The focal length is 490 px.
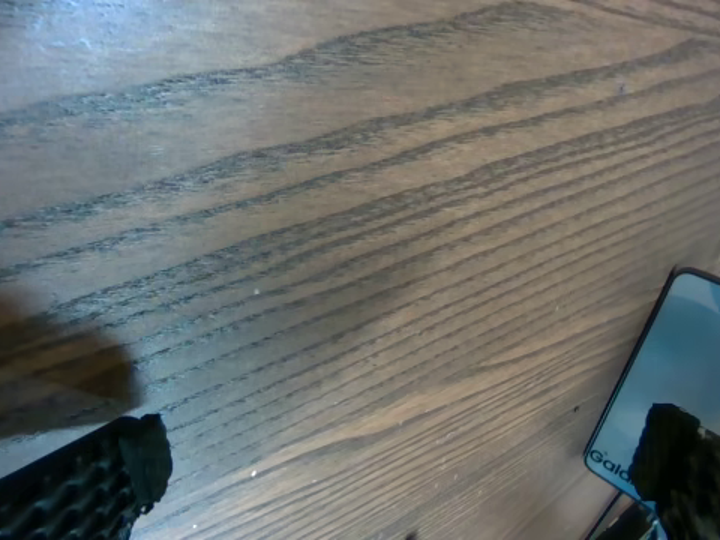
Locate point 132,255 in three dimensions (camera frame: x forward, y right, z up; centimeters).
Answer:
(8.9, -4.1, 0.3)

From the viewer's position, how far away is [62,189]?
78 millimetres

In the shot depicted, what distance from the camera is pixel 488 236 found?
0.486ft

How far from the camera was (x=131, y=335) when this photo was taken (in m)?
0.096

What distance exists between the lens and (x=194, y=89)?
0.270ft

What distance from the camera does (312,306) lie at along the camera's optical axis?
0.394 ft

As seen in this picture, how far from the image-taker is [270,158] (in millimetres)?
96

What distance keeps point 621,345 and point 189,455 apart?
0.247 m

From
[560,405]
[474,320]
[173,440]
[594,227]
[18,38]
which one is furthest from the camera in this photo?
[560,405]

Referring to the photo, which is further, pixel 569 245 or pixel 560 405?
pixel 560 405

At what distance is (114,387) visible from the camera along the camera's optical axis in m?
0.099

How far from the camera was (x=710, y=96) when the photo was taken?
7.68 inches

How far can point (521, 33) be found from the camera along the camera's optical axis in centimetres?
11.8

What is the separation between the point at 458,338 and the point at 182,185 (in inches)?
4.24

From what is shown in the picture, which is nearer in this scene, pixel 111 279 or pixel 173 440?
pixel 111 279

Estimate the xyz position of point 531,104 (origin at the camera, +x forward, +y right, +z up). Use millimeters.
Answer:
(133, 48, 46)

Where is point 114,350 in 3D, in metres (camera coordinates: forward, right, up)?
(0.095, -0.047, -0.015)

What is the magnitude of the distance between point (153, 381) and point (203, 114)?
0.056 meters

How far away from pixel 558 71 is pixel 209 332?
115 mm

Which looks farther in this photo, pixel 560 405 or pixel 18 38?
pixel 560 405

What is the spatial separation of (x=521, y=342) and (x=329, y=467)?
0.299 feet

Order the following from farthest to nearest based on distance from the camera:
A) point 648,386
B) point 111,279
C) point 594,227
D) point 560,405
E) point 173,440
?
1. point 648,386
2. point 560,405
3. point 594,227
4. point 173,440
5. point 111,279

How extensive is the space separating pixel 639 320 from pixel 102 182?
0.921 feet
